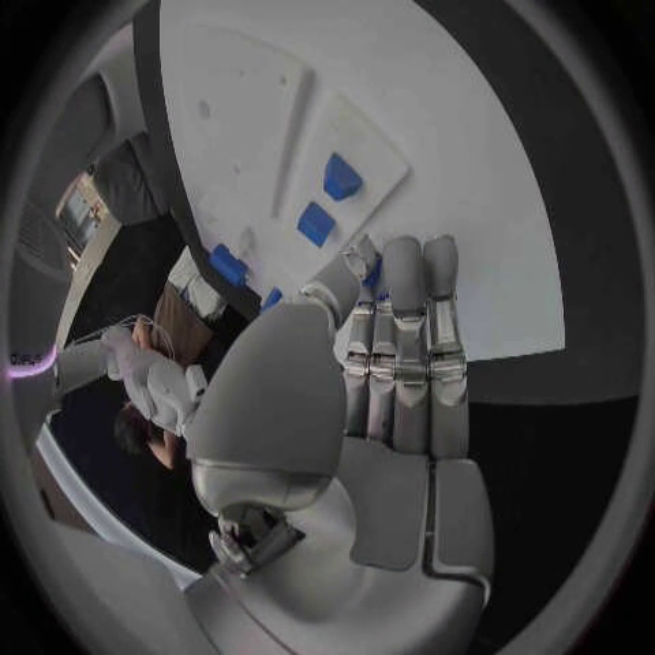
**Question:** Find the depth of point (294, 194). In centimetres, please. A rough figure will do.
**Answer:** 13cm

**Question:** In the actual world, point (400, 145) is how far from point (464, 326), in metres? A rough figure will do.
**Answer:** 0.14m

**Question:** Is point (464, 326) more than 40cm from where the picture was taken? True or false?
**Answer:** false

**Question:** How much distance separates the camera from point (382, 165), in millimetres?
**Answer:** 84mm

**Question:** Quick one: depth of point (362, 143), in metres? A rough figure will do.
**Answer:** 0.08m

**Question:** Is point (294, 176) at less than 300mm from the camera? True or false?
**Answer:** true

